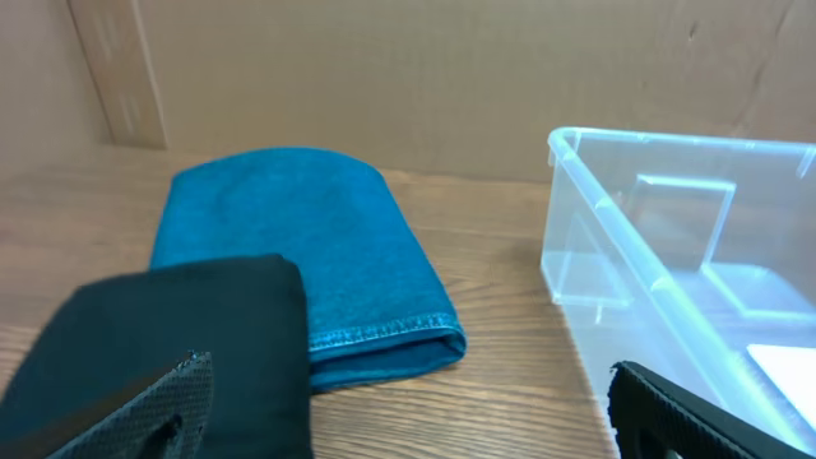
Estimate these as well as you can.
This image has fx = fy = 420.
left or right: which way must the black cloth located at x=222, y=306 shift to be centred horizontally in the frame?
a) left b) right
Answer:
b
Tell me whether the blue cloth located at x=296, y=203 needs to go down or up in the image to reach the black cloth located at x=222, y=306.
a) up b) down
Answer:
b
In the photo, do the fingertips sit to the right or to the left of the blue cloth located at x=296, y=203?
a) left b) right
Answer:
b
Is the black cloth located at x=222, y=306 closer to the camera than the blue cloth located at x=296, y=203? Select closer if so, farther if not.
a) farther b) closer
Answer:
b
